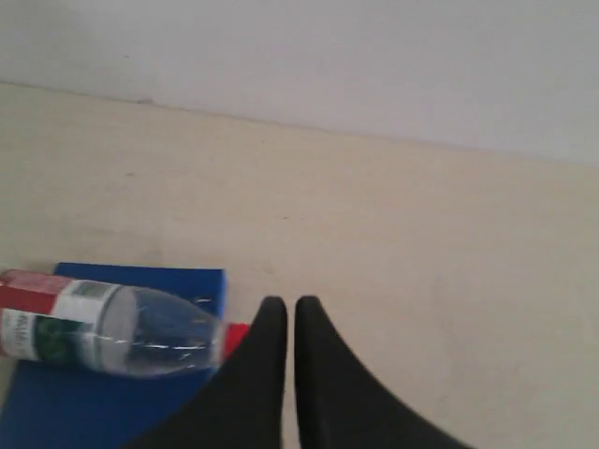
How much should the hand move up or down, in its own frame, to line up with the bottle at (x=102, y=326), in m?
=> 0.114 meters down
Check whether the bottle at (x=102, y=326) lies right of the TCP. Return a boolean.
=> false
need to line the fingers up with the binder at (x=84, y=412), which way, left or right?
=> left
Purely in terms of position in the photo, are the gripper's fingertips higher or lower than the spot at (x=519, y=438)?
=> higher
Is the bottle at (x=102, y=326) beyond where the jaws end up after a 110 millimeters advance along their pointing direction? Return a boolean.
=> true
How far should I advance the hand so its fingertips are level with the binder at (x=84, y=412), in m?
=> 0.162 meters
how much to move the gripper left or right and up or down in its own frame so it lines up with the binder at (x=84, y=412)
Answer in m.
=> 0.151 meters left, 0.183 meters down
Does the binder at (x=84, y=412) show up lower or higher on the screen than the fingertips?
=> lower
